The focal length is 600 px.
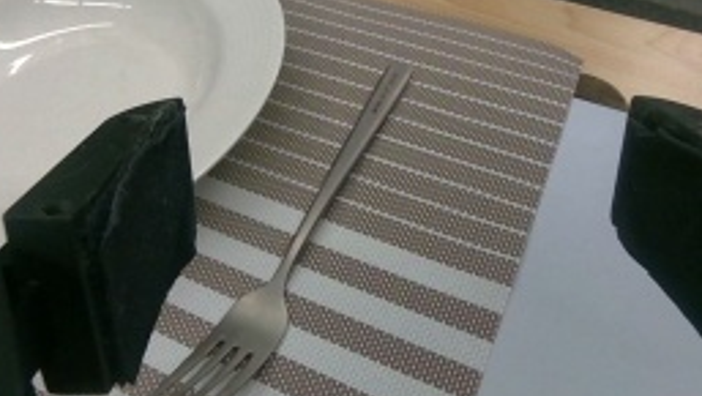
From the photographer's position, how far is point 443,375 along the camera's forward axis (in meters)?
0.209

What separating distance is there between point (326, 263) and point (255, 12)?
0.124 meters

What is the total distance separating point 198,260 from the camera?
0.785 feet

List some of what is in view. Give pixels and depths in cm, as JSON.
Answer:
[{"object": "fork", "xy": [258, 320], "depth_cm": 22.3}, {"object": "striped placemat", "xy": [427, 271], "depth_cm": 23.1}, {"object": "white plate", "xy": [17, 80], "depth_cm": 29.5}]

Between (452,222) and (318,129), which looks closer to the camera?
(452,222)

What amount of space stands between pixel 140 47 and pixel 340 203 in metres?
0.139

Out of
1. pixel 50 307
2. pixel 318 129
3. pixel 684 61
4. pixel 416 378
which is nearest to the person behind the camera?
pixel 50 307

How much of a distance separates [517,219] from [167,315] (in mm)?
141

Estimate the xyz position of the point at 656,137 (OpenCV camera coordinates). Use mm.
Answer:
(46, -9, 88)

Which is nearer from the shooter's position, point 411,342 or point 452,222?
point 411,342

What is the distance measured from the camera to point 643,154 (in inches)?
3.63

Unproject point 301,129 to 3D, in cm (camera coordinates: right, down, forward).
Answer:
(-2.3, -3.2, 27.6)

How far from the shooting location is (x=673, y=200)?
0.287ft

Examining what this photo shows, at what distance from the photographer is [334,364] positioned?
0.699 feet

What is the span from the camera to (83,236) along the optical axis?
0.072 metres

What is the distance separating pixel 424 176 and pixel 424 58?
3.00 inches

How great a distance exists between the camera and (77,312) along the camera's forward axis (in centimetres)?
7.5

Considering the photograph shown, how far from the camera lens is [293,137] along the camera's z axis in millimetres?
274
